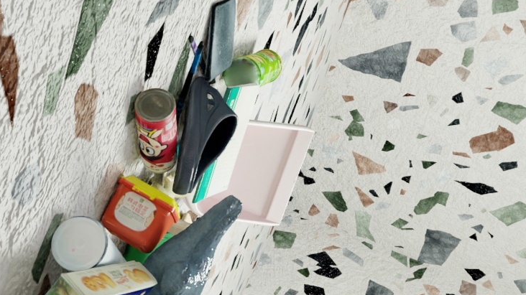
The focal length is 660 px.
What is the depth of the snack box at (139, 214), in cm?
90.7
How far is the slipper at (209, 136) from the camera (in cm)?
100.8
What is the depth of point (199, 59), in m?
1.036
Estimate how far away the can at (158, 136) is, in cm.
89.6
